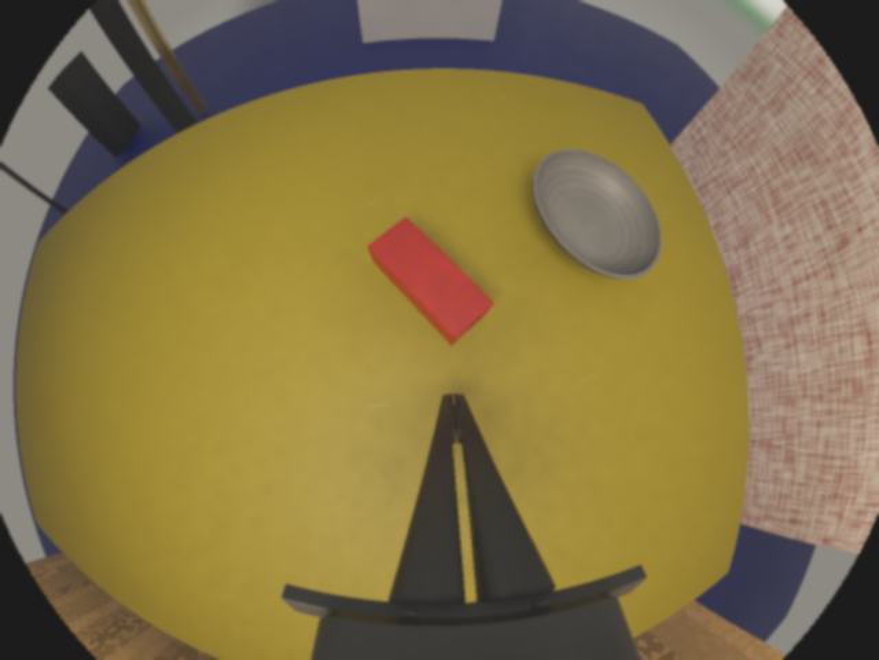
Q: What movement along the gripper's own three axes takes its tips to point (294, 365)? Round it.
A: left by 4 in, up by 0 in, forward by 1 in
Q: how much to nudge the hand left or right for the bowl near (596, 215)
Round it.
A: right by 5 in
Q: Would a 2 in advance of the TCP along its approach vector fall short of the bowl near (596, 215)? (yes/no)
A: yes
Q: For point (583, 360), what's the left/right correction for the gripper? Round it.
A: right by 4 in
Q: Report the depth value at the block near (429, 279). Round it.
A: 7 in
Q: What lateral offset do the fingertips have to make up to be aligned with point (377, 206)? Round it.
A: left by 2 in
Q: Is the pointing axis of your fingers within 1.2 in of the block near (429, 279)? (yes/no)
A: no
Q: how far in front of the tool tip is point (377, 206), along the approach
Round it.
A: 4 in
